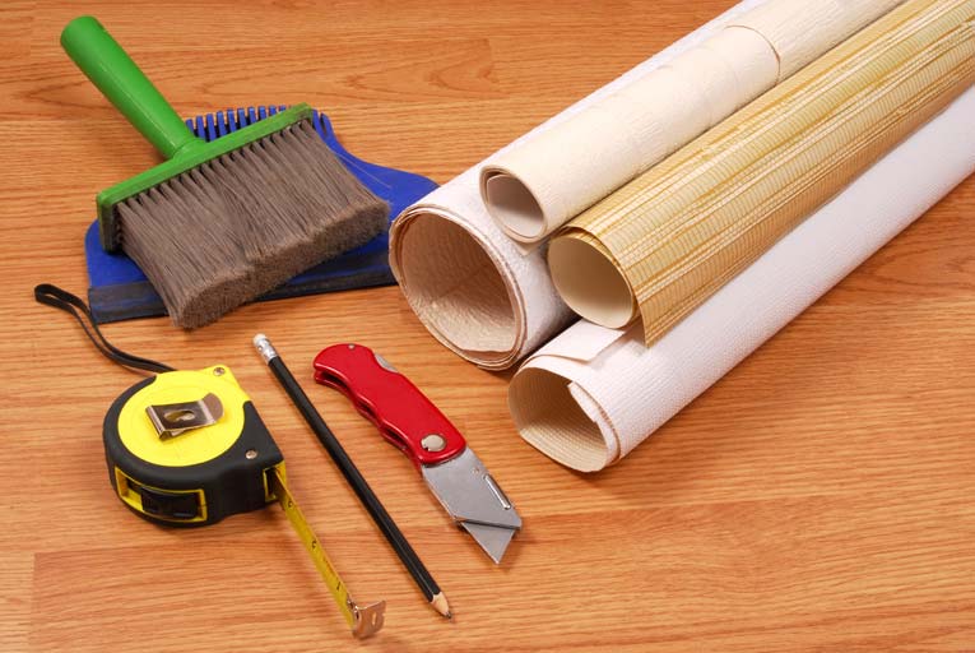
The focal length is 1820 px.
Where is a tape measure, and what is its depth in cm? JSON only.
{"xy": [198, 452], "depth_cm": 83.0}
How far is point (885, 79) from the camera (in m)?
0.908
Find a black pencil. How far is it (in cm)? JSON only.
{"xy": [353, 478], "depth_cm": 85.7}
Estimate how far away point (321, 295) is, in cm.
95.9
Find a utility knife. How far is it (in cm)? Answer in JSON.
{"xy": [425, 443], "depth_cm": 86.7}
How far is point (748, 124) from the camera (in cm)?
87.7
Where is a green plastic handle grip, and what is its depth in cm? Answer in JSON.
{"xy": [126, 86], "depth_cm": 97.7}
